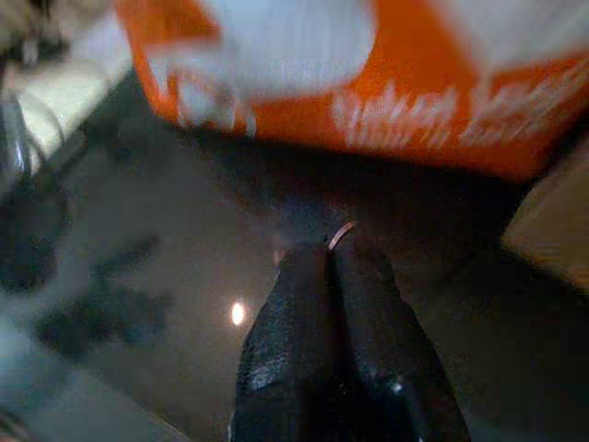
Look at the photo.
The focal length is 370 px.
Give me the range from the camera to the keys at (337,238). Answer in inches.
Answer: 3.7
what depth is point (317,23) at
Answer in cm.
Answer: 14.8
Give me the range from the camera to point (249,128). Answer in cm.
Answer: 23.0
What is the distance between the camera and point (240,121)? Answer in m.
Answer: 0.228
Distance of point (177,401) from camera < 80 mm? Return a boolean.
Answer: false
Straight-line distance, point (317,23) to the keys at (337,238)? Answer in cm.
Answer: 9.8
